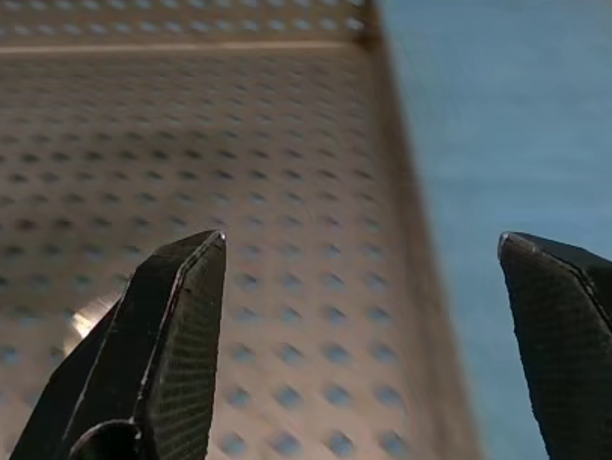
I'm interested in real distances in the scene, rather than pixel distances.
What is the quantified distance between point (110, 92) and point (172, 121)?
4.7 centimetres

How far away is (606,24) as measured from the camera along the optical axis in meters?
0.352

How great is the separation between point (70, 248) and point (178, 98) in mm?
108

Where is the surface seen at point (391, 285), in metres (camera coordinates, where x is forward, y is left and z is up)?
(0.202, -0.029, -0.019)

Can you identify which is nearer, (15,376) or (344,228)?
(15,376)

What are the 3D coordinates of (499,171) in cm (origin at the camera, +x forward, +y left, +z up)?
(24.6, -8.0, 2.4)

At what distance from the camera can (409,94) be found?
29.2cm

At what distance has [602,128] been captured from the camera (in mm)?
269

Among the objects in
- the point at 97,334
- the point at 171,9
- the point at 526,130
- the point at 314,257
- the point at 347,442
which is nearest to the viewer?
the point at 97,334

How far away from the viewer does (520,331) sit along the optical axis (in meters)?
0.098

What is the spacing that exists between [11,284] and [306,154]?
5.03 inches

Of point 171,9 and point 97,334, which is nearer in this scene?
point 97,334

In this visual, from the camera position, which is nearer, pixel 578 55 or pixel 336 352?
pixel 336 352

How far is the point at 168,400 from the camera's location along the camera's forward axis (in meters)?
0.068

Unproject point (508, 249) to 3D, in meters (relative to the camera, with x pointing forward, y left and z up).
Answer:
(0.101, -0.034, -0.003)

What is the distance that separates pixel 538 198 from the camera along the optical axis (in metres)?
0.234

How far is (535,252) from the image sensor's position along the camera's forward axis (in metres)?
0.091

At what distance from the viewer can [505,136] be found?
26.5 cm

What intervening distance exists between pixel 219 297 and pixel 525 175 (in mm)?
184

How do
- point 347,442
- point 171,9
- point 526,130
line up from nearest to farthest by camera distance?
point 347,442 → point 526,130 → point 171,9

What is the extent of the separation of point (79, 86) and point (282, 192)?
0.466 feet

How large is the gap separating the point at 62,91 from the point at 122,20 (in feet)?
0.193

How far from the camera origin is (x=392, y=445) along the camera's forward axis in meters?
0.160
